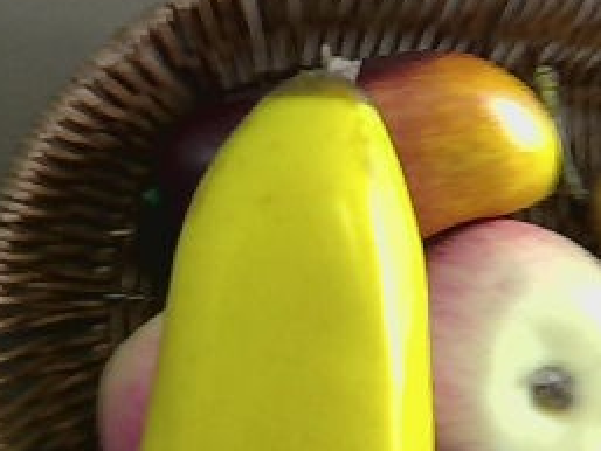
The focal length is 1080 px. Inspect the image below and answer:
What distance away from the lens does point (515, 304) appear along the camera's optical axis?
0.295 m

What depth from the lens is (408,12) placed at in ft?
1.107

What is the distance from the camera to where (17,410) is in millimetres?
312

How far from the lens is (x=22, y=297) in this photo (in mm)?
316

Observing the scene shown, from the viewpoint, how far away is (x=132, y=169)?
0.334 metres

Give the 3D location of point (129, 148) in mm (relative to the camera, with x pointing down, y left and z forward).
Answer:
(-23, 52, 330)

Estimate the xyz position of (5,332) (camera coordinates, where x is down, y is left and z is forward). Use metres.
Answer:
(0.031, 0.085, 0.311)

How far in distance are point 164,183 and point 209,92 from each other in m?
0.032

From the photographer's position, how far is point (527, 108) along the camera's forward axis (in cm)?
31.7

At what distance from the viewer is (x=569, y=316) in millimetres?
296

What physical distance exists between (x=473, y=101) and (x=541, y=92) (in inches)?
2.22

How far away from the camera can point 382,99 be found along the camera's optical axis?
31.2cm

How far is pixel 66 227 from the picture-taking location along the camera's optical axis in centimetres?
32.4

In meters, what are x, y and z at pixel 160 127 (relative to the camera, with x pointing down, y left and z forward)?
(-0.030, 0.043, 0.333)
